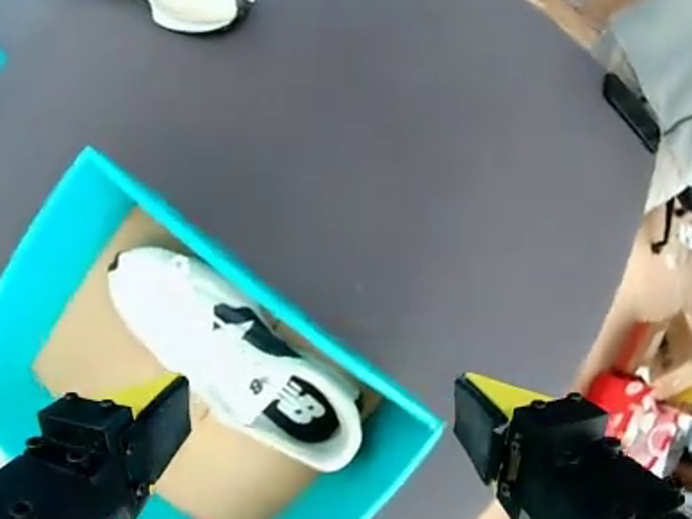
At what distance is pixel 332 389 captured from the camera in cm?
31.0

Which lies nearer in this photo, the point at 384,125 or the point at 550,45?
the point at 384,125

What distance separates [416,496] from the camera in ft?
1.322

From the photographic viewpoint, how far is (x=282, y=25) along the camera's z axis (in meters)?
0.428

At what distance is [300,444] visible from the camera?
0.316 metres

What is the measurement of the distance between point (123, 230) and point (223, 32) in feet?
0.944

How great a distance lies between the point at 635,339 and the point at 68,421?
1843 mm

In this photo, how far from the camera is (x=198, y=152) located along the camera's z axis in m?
0.399

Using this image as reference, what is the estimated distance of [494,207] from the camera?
1.464 feet

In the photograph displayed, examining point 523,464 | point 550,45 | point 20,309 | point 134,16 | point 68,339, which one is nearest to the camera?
point 523,464

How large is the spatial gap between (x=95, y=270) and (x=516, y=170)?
53.9 centimetres

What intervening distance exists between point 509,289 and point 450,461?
0.743ft

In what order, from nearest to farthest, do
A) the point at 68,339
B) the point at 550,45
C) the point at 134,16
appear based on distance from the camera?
the point at 68,339
the point at 134,16
the point at 550,45

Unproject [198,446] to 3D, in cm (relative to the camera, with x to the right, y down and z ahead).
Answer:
(-16.3, 21.5, 36.7)

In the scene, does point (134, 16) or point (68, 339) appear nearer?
point (68, 339)

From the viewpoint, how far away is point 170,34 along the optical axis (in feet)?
1.329

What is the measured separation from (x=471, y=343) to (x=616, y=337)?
1404 millimetres

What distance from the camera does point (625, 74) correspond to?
0.496 m

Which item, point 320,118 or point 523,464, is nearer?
point 523,464

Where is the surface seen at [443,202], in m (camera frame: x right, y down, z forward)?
(0.116, -0.067, 0.436)

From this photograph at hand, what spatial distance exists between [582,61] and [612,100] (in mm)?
87

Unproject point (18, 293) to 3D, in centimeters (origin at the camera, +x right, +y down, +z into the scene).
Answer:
(-30.6, 3.8, 25.5)

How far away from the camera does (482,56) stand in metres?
0.467
